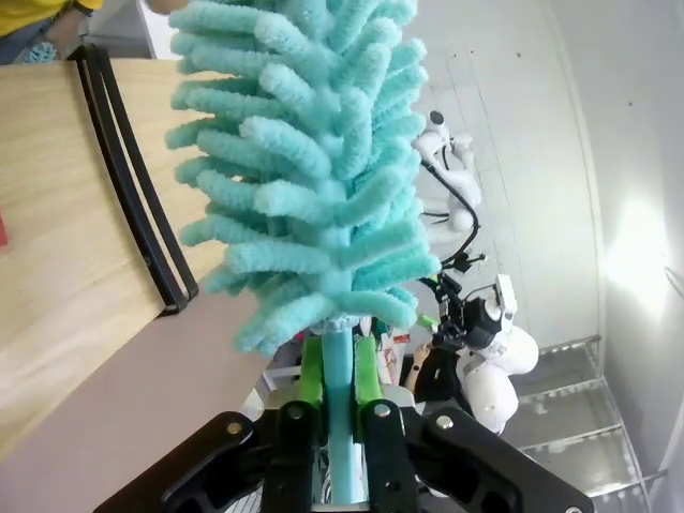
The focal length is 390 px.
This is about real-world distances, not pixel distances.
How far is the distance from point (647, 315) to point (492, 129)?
2.504m

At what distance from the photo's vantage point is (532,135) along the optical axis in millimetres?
3767

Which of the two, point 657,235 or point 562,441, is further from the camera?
point 562,441

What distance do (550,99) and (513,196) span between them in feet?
3.928

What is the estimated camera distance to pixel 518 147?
3.873 m

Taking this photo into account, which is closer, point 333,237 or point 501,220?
point 333,237

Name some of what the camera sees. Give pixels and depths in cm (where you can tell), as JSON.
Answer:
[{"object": "fluffy teal duster", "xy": [311, 161], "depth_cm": 9.8}, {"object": "top board", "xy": [63, 193]}]

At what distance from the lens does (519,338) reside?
2.627 ft

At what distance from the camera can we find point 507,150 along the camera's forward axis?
392.2cm

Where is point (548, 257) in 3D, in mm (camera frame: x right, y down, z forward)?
(2493, 2, 4259)

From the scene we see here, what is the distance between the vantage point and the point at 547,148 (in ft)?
12.345

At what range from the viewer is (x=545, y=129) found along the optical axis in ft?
12.102

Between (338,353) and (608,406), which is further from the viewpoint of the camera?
(608,406)

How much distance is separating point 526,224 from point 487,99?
149.7cm

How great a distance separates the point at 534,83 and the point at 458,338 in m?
3.915

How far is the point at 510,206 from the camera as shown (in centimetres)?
415.6

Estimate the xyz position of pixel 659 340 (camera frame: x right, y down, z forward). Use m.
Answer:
(2.798, 0.711, 2.548)

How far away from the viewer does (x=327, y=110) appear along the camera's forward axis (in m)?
0.098
